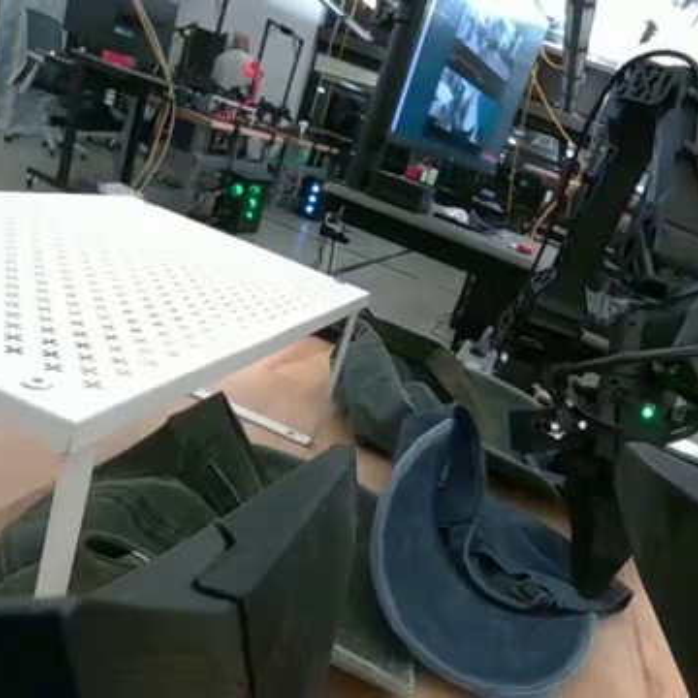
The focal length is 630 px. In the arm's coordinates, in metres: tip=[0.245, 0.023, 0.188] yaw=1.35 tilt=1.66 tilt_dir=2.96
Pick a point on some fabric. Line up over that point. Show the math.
Fabric: at (489, 613)
Going straight down, the gripper lands: below the picture
Offset right in the picture ~ 0.090 m
Offset up in the picture ~ 0.224 m
Picture right, in the arm's axes = (cos(yaw), sin(yaw)) = (cos(1.35), sin(1.35)) = (0.219, 0.976)
Picture up, in the arm's axes = (-sin(yaw), cos(yaw)) = (-0.976, 0.219)
Move = offset right * picture right + offset up * picture up = 0.090 * (0.219, 0.976) + 0.224 * (-0.976, 0.219) = (-0.199, 0.137) m
New position = tip + move = (0.245, 0.023) + (-0.199, 0.137) = (0.046, 0.160) m
Length of the move = sqrt((-0.199)**2 + 0.137**2) = 0.242 m
Lined up already (within 0.02 m)? 0.242 >= 0.02, so no
